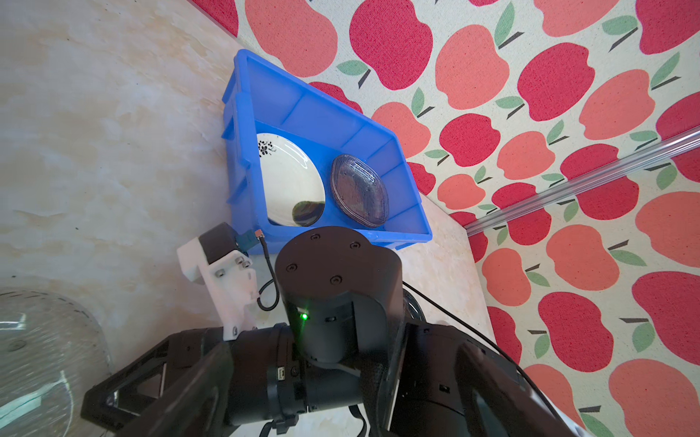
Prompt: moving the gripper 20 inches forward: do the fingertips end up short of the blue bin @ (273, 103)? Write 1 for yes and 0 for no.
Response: 0

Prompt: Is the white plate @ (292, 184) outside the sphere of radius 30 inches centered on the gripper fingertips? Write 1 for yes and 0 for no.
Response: 0

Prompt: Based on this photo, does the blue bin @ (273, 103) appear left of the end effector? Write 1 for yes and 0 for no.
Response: 1

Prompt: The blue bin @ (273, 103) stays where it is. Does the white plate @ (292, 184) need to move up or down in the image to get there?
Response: up

